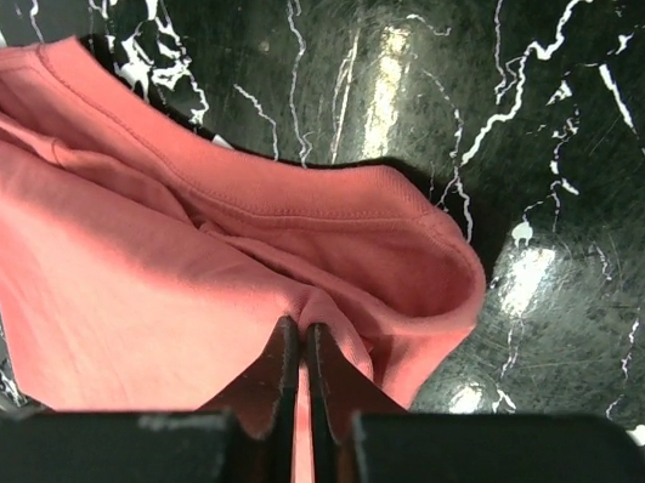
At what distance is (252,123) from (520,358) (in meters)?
0.131

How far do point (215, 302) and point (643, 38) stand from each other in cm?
14.3

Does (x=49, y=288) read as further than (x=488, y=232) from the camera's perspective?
Yes

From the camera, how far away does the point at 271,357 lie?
4.15 inches

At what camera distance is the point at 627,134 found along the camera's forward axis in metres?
0.125

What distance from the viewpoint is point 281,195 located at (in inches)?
7.26

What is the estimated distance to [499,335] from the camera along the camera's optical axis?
6.63 inches

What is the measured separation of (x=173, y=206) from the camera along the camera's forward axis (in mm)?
210

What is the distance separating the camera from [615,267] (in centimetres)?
14.0

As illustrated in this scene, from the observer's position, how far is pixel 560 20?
0.121 m

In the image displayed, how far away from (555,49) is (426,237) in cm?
6.3

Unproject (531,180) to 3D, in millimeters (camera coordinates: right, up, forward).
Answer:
(61, 18, 141)

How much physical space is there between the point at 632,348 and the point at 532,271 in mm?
38

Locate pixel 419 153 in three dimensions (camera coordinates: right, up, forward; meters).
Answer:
(0.031, 0.028, 0.155)

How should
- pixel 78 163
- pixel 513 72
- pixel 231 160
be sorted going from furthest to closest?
pixel 78 163 → pixel 231 160 → pixel 513 72

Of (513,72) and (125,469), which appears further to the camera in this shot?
(513,72)

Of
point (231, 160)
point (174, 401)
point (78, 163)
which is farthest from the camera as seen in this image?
point (174, 401)

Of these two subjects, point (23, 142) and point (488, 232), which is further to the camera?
point (23, 142)

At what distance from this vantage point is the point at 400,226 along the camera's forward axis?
16.1 centimetres

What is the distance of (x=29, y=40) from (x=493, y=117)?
21.6 cm

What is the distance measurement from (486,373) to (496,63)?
0.359 feet

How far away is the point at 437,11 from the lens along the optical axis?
0.441 feet

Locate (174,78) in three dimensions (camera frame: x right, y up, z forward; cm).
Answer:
(-5.9, 6.5, 19.1)
